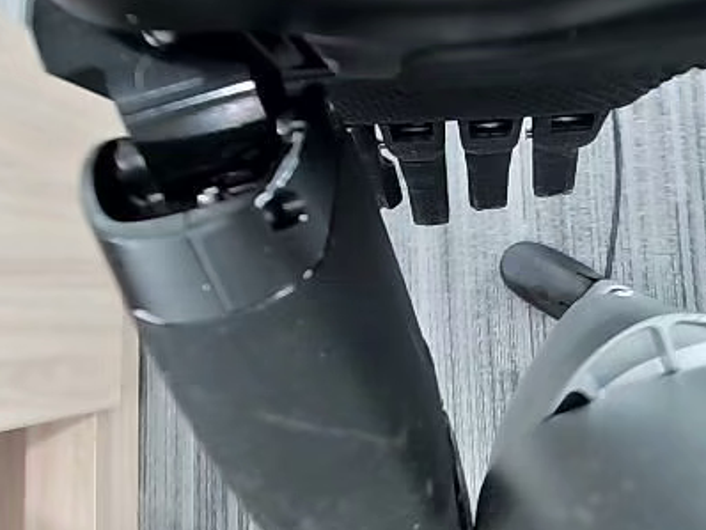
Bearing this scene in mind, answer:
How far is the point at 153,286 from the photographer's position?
64 millimetres

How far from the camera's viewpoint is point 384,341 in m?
0.076

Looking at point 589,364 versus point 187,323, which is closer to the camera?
point 187,323

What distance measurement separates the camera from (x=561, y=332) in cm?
19.5

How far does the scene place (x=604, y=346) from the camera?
0.485ft

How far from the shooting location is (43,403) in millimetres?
616

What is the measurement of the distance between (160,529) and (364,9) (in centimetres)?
83.4

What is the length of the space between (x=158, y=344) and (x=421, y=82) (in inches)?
1.78

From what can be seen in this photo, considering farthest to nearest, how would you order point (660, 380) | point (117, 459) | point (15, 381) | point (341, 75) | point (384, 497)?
point (117, 459) > point (15, 381) > point (660, 380) > point (384, 497) > point (341, 75)

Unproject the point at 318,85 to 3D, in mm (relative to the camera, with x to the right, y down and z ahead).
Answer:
(-4, -21, 64)

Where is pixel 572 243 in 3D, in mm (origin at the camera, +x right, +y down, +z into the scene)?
(244, -24, 569)

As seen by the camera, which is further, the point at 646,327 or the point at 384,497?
the point at 646,327

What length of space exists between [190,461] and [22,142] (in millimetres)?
423

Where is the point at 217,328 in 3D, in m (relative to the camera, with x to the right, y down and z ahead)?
(-0.016, 0.008, 0.067)

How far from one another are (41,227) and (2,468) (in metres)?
0.353

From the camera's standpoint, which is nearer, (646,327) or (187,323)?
(187,323)

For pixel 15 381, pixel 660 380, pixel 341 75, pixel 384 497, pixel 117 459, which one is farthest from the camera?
pixel 117 459

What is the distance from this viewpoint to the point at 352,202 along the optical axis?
0.067 metres

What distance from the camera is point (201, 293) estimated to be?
0.211 ft

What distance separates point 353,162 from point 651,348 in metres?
0.118

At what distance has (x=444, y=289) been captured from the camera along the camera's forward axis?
2.059ft

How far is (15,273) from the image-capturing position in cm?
59.1

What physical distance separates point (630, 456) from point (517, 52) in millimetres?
94
